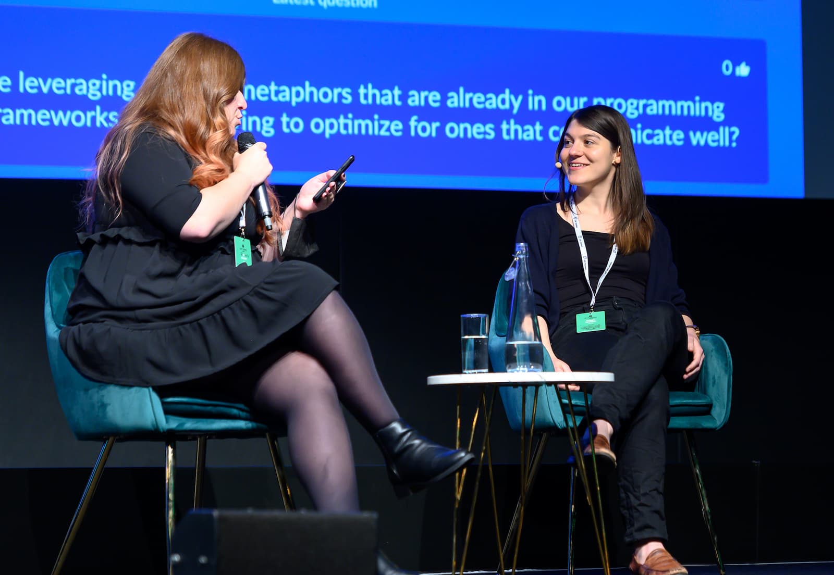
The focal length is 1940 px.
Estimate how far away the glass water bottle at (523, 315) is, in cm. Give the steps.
Edges: (524, 243), (523, 372)
Actual size ≈ 28.8 cm
Apparent size = sqrt((524 - 523)^2 + (372 - 243)^2) = 129 px
Depth = focal length * actual size / apparent size = 1940 * 28.8 / 129 = 433.1 cm
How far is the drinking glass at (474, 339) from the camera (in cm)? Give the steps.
Edges: (474, 313), (475, 373)
Actual size ≈ 13.8 cm
Apparent size = sqrt((475 - 474)^2 + (373 - 313)^2) = 60 px
Depth = focal length * actual size / apparent size = 1940 * 13.8 / 60 = 446.2 cm
